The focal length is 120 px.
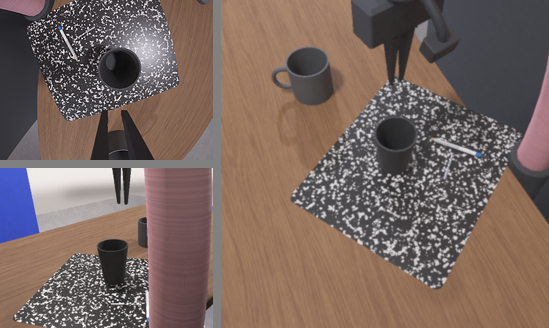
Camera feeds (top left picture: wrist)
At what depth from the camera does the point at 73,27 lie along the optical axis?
0.268m

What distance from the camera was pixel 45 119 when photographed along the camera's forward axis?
345 mm

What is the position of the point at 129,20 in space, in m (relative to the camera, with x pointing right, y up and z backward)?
(0.058, 0.149, -0.265)

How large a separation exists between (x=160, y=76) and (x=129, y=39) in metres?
0.133

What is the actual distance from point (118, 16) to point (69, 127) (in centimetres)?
35.6

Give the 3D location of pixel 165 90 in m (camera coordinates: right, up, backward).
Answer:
(0.177, -0.031, -0.320)

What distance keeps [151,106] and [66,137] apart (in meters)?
0.307

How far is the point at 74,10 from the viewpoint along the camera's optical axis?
255 mm

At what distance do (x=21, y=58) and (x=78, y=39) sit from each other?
20.93 inches

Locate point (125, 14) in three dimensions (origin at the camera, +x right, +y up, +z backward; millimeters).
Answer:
(49, 163, -261)

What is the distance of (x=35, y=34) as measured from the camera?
269mm

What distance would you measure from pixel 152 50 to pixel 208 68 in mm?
238

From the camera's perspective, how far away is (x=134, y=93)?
32.1 cm

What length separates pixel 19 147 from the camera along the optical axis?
5.472 feet

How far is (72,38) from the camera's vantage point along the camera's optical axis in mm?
276

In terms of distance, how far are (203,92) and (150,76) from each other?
0.241m

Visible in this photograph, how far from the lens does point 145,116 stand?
0.344 meters

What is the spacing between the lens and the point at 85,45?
283 mm
